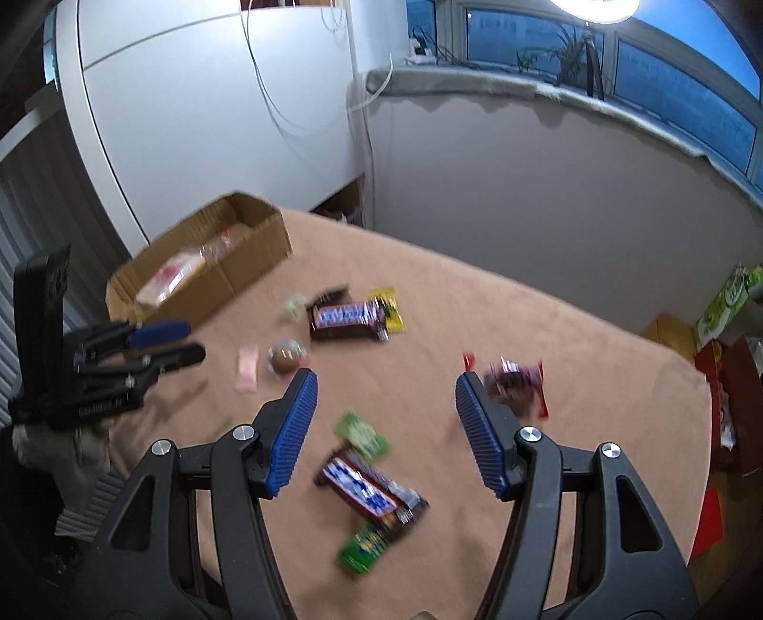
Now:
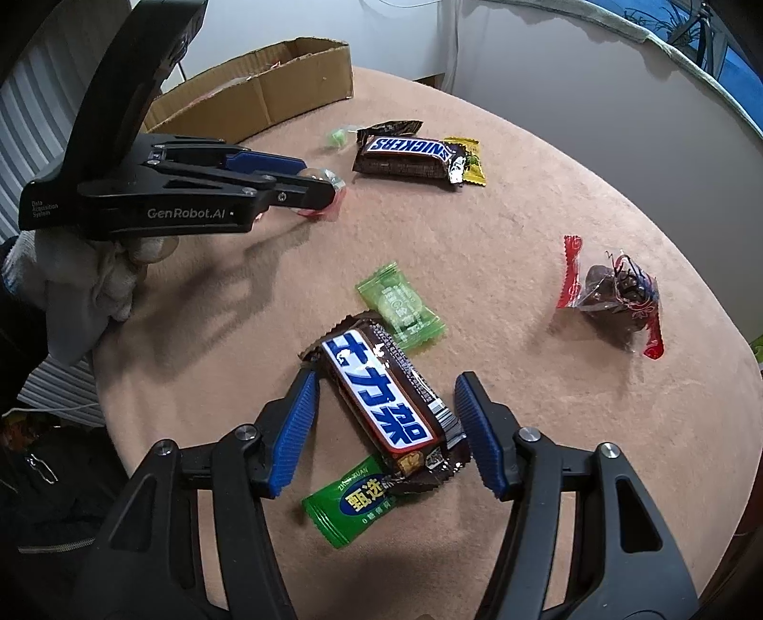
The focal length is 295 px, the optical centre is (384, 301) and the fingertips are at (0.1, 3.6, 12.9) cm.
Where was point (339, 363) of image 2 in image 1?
[334, 478]
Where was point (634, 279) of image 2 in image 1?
[514, 375]
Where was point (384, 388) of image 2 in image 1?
[363, 485]
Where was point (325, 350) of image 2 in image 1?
[325, 473]
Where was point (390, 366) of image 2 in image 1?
[364, 472]
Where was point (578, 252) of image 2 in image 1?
[473, 368]
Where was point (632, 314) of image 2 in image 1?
[517, 399]
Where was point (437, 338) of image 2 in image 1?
[388, 451]
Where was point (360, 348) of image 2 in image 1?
[343, 467]
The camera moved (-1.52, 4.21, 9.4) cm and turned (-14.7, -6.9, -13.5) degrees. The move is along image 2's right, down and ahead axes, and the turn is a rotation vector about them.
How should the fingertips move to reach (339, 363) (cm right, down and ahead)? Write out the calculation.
Same point in image 1: (334, 478)
Lens distortion: too large to triangulate
Depth ≈ 11.0 cm
Right of the camera = (x - centre x) * depth / focal length = (339 - 384) * 11.0 / 295 = -1.7 cm
Down from the camera = (y - centre y) * depth / focal length = (363 - 301) * 11.0 / 295 = 2.3 cm
From the fingertips = (right, down, depth) - fingertips = (-1.7, 2.3, 11.0) - (0.1, 3.6, 12.9) = (-1.8, -1.3, -1.9) cm
Between the fingers? maybe
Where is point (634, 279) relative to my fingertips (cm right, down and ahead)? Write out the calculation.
Same point in image 1: (514, 375)
Lens distortion: too large to triangulate
Depth ≈ 11.1 cm
Right of the camera ≈ 13.0 cm
Down from the camera ≈ -1.2 cm
From the fingertips = (right, down, depth) - fingertips = (13.0, -1.2, 11.1) - (0.1, 3.6, 12.9) = (12.9, -4.8, -1.8) cm
Between the fingers? no
